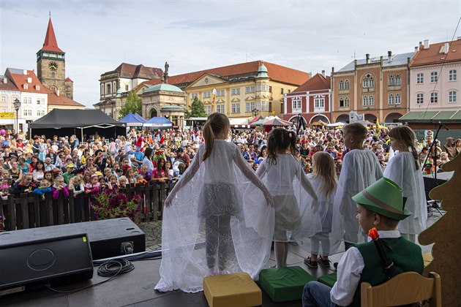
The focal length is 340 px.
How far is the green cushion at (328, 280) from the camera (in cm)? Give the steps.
Opposite edges: (317, 279), (336, 279)
Real span ≈ 21.2 cm
Apparent span = 336 - 317 = 19 px
Depth = focal length · real span / apparent span = 340 · 21.2 / 19 = 379.4 cm
